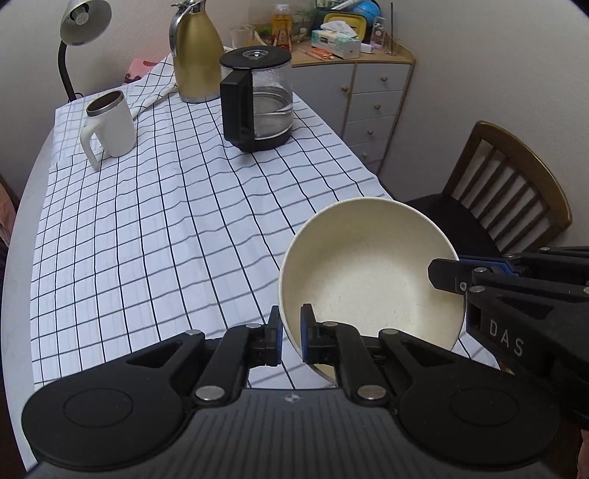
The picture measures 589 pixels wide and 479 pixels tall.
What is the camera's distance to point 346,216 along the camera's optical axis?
0.182m

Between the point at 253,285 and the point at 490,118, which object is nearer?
the point at 253,285

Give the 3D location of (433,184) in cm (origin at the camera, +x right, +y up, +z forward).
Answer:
(62.6, 26.6, 108.3)

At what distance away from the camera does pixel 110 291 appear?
1.129 feet

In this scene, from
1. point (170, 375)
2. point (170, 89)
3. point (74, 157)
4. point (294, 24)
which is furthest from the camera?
point (294, 24)

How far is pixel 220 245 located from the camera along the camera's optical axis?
394 millimetres

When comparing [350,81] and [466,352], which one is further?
[350,81]

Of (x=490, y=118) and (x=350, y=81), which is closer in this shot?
(x=490, y=118)

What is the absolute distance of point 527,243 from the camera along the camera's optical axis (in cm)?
67.7

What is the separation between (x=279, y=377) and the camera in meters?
0.300

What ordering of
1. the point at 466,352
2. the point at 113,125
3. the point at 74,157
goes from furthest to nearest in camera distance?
the point at 74,157 > the point at 113,125 > the point at 466,352

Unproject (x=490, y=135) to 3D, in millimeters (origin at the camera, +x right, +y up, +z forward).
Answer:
(631, 347, 651)

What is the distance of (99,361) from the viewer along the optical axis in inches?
11.32

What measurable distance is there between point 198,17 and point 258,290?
2.027 feet

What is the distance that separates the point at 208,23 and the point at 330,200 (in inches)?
20.76

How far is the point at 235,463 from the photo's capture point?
1.48 inches

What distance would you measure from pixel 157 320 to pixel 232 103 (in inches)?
12.98

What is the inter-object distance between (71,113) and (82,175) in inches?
10.85

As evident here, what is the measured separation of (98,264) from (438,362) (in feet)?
1.524

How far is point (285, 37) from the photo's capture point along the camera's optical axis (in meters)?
0.707

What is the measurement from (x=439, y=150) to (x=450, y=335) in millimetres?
1056

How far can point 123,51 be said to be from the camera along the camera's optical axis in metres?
0.662

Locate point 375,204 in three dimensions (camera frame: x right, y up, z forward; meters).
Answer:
(0.056, 0.027, 0.177)
